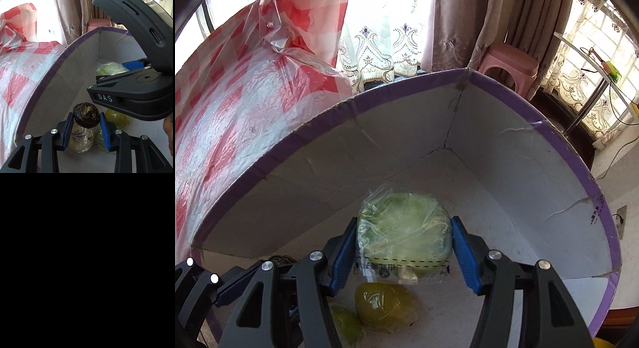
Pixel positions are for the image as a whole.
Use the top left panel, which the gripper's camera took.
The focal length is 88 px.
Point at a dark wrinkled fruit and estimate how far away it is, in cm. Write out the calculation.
Pixel: (86, 115)
Opposite edges: (83, 102), (89, 128)
Apparent size = √((89 - 83)² + (128 - 102)²) = 27 px
Physical size ≈ 3.7 cm
Distance = focal length · physical size / apparent size = 88 · 3.7 / 27 = 12.1 cm
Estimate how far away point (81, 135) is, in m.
0.15
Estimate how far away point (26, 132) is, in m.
0.09
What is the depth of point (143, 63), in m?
0.12
